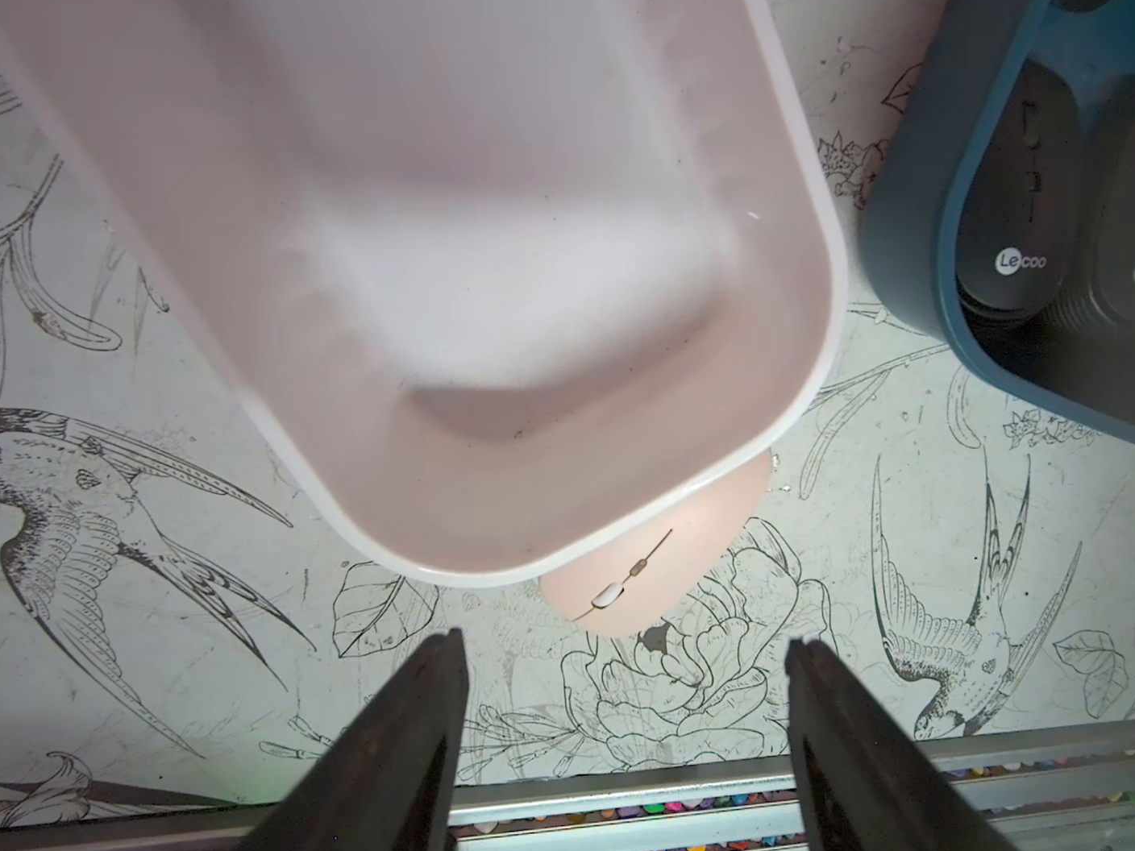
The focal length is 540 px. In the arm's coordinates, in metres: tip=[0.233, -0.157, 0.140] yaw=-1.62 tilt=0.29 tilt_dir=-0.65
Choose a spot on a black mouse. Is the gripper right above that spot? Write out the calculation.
Black mouse: at (1017, 228)
Spot straight below the gripper: (576, 416)
Offset right in the image ~ 0.160 m
Offset up in the image ~ 0.071 m
Image right, in the arm's axes = (cos(yaw), sin(yaw)) = (cos(-1.62), sin(-1.62)) = (-0.049, -0.999)
Image up, in the arm's axes = (-sin(yaw), cos(yaw)) = (0.999, -0.049)
Move = offset right * image right + offset up * image up = 0.160 * (-0.049, -0.999) + 0.071 * (0.999, -0.049) = (0.063, -0.163) m
Goal = tip + move = (0.233, -0.157) + (0.063, -0.163) = (0.296, -0.320) m
Distance to move = sqrt(0.063**2 + (-0.163)**2) = 0.175 m
Lined up (within 0.02 m)? 0.175 >= 0.02, so no
